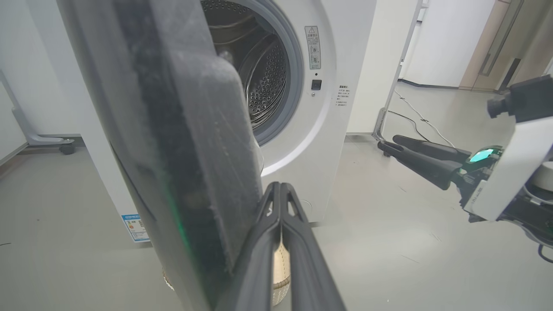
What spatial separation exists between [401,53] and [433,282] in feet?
3.019

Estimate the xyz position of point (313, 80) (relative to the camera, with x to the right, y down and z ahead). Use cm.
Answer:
(7.4, -14.2, 42.1)

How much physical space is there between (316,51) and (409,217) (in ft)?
2.208

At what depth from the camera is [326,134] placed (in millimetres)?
477

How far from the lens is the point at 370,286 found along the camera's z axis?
0.510m

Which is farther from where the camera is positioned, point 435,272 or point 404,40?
point 404,40

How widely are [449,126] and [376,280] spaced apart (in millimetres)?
1561

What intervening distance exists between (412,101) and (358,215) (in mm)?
1758

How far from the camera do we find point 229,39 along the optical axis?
588 mm

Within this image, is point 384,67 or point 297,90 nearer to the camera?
point 297,90

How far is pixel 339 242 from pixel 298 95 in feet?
1.480

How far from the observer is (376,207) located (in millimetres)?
760

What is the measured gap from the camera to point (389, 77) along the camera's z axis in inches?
40.05

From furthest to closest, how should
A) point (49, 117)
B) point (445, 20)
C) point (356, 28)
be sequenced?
1. point (445, 20)
2. point (49, 117)
3. point (356, 28)

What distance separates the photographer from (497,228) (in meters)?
0.712

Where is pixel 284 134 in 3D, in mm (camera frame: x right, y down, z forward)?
(17, -37, 475)

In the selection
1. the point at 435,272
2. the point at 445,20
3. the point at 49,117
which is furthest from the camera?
the point at 445,20

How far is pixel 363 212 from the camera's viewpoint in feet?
2.408

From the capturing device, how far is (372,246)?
61.6 centimetres

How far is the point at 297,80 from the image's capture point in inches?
16.17

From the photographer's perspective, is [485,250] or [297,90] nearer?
[297,90]

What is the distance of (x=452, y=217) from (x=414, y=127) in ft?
2.916

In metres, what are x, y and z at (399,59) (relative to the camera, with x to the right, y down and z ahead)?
(0.581, -0.435, 0.969)
